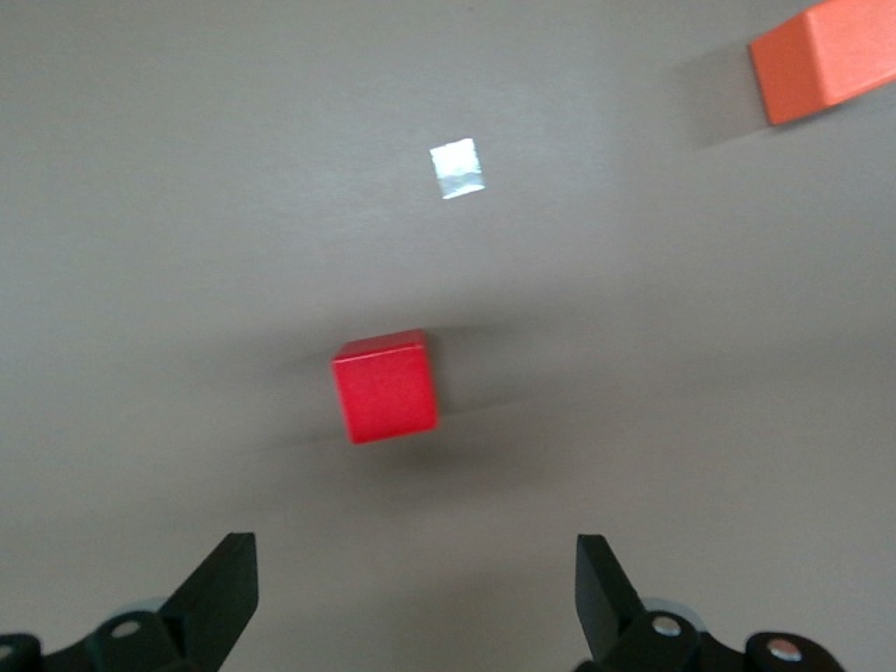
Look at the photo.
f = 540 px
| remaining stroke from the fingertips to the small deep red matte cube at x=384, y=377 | 12.7 cm |
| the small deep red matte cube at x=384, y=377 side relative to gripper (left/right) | Left |
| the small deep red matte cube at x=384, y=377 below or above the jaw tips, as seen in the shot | Above |
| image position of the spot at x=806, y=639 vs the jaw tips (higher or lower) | Lower |
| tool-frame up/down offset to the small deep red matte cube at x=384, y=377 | 3.3 cm up |
